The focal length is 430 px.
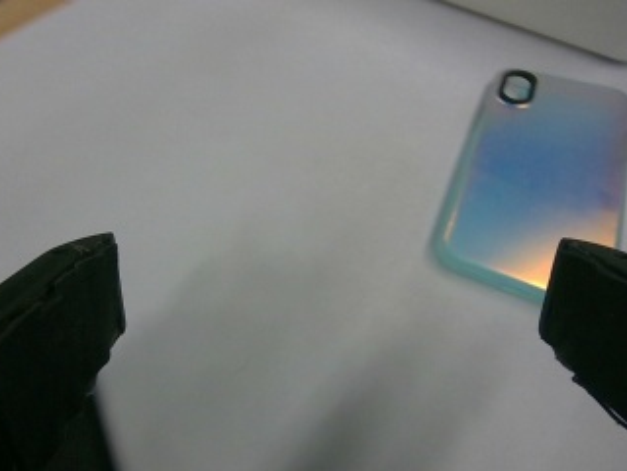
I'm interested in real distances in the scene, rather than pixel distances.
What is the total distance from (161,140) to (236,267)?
99 mm

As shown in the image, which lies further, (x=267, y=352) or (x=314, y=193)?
(x=314, y=193)

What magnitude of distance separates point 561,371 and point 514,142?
0.126 m

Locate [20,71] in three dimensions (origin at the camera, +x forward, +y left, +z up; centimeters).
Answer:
(28.0, 20.1, 11.2)

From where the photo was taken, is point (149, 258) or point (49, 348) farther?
point (149, 258)

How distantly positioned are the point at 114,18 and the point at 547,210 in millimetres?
321

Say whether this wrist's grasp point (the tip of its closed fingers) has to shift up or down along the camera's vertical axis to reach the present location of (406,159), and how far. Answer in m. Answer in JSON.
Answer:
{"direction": "up", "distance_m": 0.049}

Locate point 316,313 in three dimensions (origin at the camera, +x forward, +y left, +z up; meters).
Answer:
(0.188, -0.001, -0.034)

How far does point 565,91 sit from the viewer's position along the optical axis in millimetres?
264

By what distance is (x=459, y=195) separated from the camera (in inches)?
8.77

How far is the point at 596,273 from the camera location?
0.261ft

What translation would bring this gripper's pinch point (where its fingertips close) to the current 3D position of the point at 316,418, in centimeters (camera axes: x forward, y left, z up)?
(5.1, 0.3, -6.3)

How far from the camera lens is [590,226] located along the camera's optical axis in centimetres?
21.3

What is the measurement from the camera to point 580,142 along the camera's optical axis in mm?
242

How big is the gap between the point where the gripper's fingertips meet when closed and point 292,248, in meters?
0.093

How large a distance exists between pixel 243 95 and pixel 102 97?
0.299 ft

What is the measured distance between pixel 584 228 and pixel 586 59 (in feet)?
0.442

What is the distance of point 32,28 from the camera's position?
30.8 cm

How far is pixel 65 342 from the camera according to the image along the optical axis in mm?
68

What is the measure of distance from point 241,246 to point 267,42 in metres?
0.164

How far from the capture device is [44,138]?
0.246m

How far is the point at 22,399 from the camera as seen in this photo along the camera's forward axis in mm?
58

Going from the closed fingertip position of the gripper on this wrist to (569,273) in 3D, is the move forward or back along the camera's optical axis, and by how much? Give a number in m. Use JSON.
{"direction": "back", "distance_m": 0.028}

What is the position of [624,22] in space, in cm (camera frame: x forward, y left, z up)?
(25.3, -17.8, 12.2)

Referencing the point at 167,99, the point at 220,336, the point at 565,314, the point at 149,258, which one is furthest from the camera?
the point at 167,99

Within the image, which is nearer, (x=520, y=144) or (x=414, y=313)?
(x=414, y=313)

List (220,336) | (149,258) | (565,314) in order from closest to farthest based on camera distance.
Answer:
(565,314) < (220,336) < (149,258)
